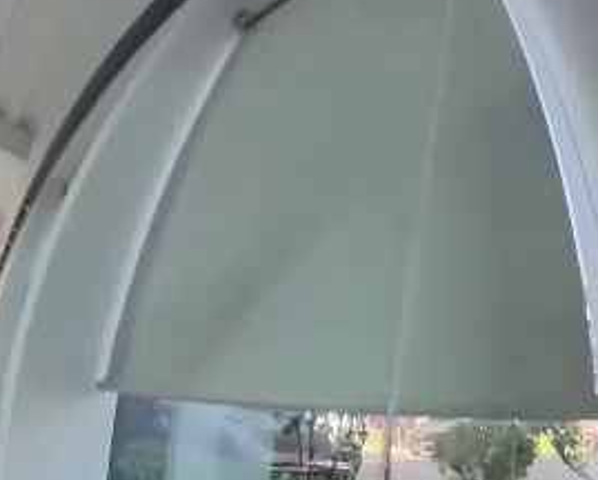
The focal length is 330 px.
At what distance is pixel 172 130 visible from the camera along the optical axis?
89.6cm

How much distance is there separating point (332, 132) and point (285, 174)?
0.091 m

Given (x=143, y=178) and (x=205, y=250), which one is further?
(x=143, y=178)

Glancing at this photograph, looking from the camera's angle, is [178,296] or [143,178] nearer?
[178,296]

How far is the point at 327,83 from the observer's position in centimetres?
58.3

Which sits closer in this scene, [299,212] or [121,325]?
[299,212]

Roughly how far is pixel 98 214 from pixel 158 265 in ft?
0.607

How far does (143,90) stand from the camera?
2.793ft

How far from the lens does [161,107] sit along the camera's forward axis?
88.2 cm

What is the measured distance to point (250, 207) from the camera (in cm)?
53.1

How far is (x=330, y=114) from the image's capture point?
1.722 feet

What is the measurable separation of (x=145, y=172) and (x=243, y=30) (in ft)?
2.351

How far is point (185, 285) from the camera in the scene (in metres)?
0.551

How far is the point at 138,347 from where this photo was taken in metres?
0.570

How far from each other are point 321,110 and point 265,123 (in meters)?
0.137

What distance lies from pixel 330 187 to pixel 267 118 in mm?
285

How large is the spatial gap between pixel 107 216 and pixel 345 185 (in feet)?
1.776

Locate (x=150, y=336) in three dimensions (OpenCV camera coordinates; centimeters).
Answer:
(-25.9, 15.3, 55.8)

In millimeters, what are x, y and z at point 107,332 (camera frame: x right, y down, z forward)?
(-385, 163, 638)

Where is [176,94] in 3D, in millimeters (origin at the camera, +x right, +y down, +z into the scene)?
(-336, -397, 931)

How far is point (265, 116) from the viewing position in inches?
26.01
